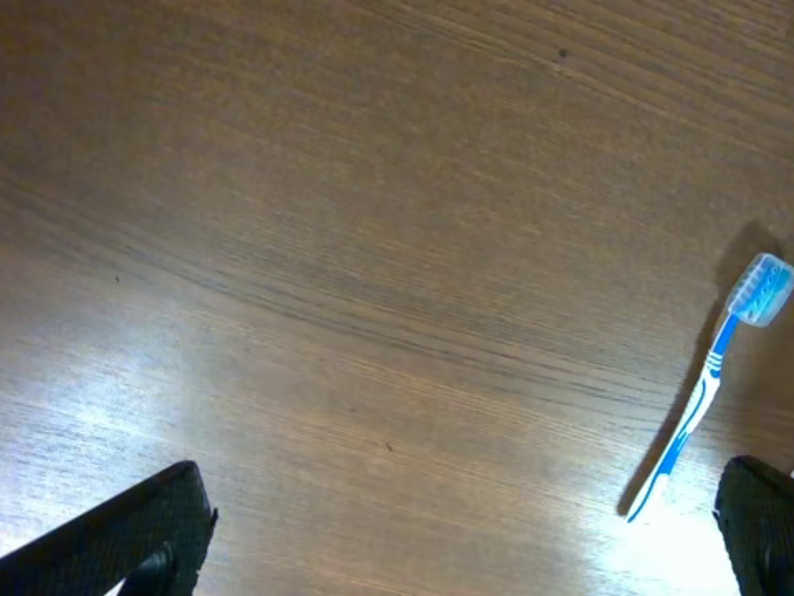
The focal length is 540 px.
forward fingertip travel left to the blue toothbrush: 0.182 metres
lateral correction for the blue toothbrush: right
